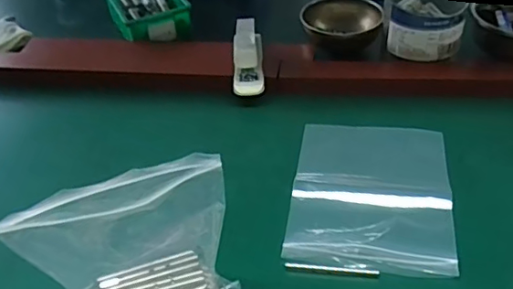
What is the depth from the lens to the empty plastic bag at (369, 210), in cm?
54.1
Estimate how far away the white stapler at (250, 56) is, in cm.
66.0
